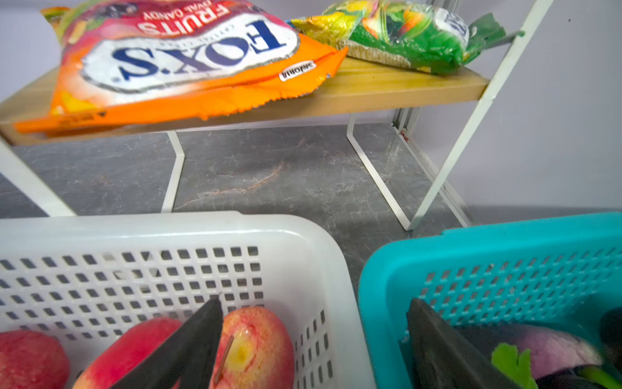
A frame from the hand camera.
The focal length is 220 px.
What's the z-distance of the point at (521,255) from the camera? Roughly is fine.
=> approximately 14 centimetres
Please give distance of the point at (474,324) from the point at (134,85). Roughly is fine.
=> approximately 27 centimetres
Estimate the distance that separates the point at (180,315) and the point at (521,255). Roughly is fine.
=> approximately 24 centimetres
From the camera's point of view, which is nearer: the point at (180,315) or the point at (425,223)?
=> the point at (180,315)
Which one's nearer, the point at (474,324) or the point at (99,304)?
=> the point at (99,304)
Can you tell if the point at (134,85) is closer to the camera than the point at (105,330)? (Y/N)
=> Y
